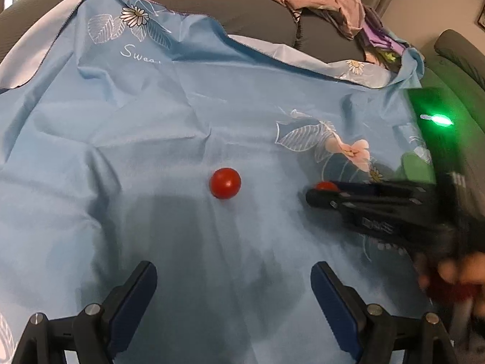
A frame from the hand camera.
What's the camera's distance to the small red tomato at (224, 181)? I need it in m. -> 0.189
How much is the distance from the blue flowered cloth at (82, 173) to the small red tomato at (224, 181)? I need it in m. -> 0.118
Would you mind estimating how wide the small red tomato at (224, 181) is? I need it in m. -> 0.028
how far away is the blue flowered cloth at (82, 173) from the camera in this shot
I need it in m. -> 0.136
